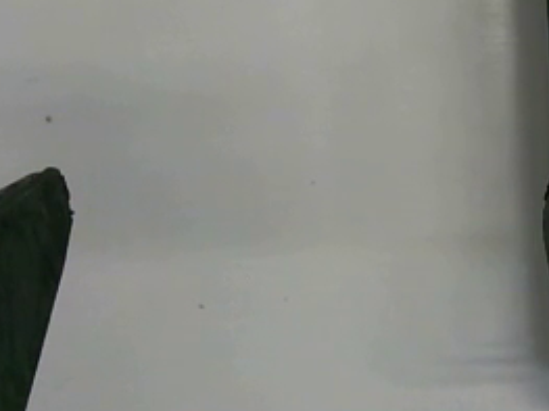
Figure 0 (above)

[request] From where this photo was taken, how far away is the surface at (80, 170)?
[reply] 44 centimetres.
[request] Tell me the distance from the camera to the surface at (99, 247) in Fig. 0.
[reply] 45 centimetres.
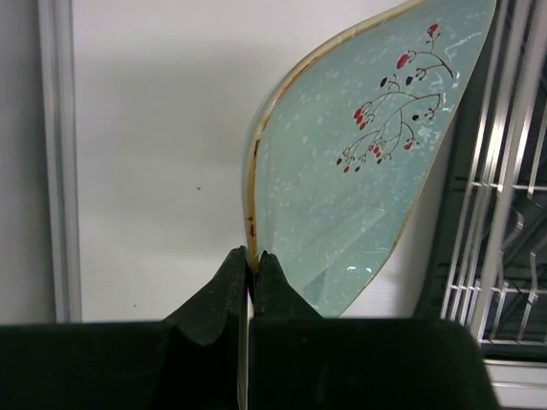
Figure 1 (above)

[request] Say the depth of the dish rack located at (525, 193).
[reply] 39 centimetres.
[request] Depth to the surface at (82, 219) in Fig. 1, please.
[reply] 42 centimetres.
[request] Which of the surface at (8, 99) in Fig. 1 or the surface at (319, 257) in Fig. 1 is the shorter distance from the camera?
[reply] The surface at (319, 257) in Fig. 1.
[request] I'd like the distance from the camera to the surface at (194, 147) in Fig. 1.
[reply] 40 centimetres.
